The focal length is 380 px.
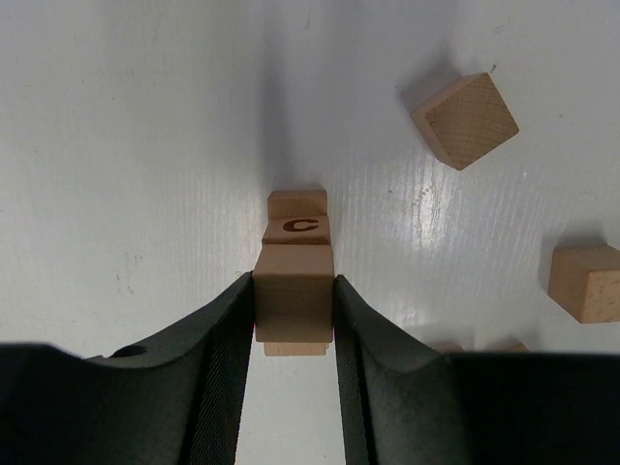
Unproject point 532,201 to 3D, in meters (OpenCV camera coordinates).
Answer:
(0.118, -0.017, 0.198)

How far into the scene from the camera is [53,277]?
0.22 metres

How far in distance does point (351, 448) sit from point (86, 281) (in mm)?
198

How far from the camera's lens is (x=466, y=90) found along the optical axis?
0.15 meters

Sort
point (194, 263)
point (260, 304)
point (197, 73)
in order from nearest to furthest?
point (260, 304), point (197, 73), point (194, 263)

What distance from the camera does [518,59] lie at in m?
0.18

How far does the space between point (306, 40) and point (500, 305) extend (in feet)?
0.59

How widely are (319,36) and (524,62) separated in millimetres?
97

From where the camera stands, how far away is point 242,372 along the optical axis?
119mm

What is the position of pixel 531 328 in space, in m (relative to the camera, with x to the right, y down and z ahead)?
(0.133, 0.056, 0.224)

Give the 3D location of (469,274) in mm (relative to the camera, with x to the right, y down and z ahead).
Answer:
(91, 22, 213)

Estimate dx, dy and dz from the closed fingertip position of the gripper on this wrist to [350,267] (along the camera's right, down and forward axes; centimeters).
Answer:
(2.9, 0.1, 6.5)

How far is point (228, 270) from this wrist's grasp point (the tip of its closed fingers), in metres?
0.08

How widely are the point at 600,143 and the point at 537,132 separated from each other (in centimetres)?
3.3

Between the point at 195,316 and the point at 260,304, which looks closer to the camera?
the point at 195,316

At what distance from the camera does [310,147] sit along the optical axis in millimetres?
193

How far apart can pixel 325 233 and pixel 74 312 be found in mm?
173

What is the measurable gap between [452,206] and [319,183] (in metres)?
0.07

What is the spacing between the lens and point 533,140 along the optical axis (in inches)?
7.40

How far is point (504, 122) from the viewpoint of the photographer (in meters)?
0.16

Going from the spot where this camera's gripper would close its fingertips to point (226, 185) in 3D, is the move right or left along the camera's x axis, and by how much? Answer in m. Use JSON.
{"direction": "left", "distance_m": 0.038}

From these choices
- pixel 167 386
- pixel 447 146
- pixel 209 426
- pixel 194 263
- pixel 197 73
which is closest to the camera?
pixel 167 386

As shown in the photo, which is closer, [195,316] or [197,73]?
[195,316]

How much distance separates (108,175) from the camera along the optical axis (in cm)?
20.1

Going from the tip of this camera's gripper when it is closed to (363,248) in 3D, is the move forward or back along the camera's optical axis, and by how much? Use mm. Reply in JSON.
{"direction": "forward", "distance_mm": 61}

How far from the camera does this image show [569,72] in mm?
177

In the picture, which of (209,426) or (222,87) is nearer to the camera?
(209,426)
